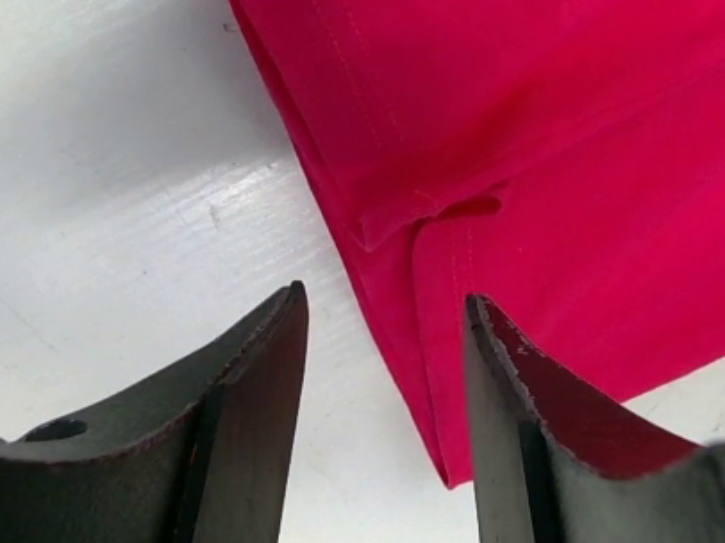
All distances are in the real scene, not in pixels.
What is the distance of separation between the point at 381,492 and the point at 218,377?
7.61 inches

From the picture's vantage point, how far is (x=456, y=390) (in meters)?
0.25

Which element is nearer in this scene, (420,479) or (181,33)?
(181,33)

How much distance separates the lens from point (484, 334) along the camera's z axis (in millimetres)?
117

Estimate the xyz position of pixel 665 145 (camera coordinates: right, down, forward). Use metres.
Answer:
(0.099, -0.041, 0.220)

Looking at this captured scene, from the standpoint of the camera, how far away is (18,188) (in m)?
0.19

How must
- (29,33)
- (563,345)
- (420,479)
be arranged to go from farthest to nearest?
(420,479) → (563,345) → (29,33)

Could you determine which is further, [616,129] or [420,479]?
[420,479]

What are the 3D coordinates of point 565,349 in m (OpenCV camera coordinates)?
(0.074, 0.028, 0.252)

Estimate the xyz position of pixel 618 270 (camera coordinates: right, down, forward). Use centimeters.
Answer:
(9.0, 0.0, 24.1)

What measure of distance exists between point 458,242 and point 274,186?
0.06m

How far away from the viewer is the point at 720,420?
0.997ft

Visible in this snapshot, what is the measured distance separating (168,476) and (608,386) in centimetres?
22.6

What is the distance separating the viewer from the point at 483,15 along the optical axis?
183 mm

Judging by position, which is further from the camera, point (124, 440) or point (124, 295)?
point (124, 295)

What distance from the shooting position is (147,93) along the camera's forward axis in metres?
0.18

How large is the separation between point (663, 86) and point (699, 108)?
19 millimetres

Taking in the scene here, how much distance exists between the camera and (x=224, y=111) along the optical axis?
0.19 metres

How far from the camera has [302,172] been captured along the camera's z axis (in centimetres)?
20.1

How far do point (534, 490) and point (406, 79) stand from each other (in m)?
0.14

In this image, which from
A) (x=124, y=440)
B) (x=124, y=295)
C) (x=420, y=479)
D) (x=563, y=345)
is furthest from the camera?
(x=420, y=479)

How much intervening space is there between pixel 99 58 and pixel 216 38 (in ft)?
0.10

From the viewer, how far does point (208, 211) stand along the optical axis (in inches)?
7.92
